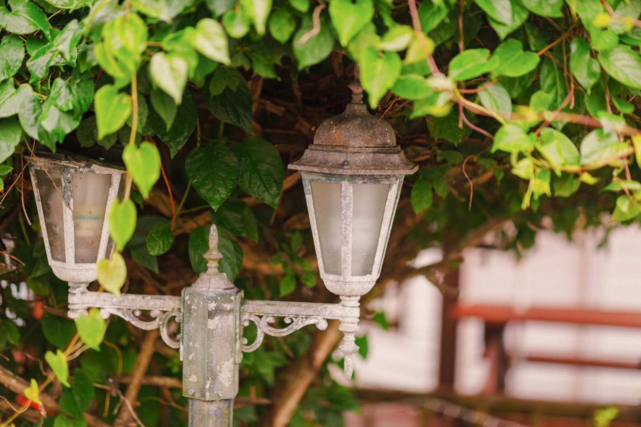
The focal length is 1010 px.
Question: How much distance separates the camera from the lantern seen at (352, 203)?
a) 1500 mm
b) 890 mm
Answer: a)

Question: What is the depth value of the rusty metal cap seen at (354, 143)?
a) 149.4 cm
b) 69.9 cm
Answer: a)

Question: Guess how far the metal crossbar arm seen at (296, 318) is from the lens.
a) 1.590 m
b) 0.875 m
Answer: a)

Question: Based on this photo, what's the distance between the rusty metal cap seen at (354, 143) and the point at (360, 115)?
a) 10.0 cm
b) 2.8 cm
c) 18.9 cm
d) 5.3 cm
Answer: d)

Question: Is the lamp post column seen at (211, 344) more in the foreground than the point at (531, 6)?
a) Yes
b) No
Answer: b)

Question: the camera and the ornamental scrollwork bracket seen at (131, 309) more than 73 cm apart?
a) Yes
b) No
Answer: a)

